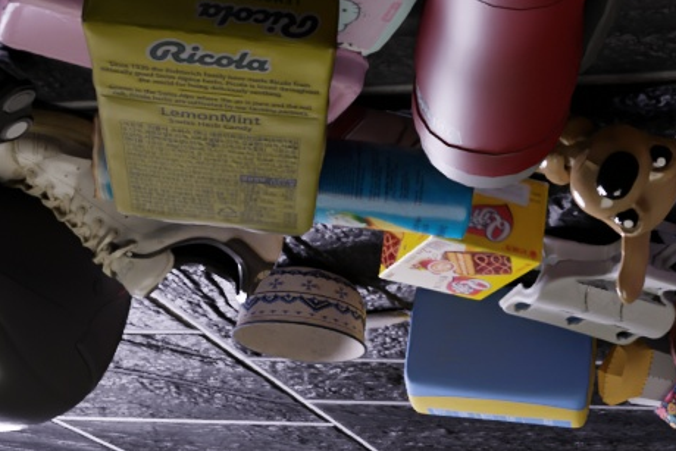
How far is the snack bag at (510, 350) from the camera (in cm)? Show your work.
Edge pixels: (406, 349), (593, 372)
Real size across the view ~ 16.7 cm
Size in the image = sqrt((593 - 406)**2 + (372 - 349)**2) = 188 px
Focal length ~ 1350 px
Depth = focal length * real size / size in the image = 1350 * 16.7 / 188 = 119.9 cm
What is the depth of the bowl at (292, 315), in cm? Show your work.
Edge pixels: (236, 319), (367, 319)
Real size across the view ~ 11.2 cm
Size in the image = 367 - 236 = 131 px
Depth = focal length * real size / size in the image = 1350 * 11.2 / 131 = 115.4 cm
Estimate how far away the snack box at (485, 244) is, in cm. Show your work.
Edge pixels: (378, 275), (547, 208)
Real size across the view ~ 12.7 cm
Size in the image = sqrt((547 - 378)**2 + (275 - 208)**2) = 182 px
Depth = focal length * real size / size in the image = 1350 * 12.7 / 182 = 94.2 cm
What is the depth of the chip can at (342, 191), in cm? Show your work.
Edge pixels: (96, 150), (472, 196)
Real size across the view ~ 23.4 cm
Size in the image = sqrt((472 - 96)**2 + (196 - 150)**2) = 379 px
Depth = focal length * real size / size in the image = 1350 * 23.4 / 379 = 83.4 cm
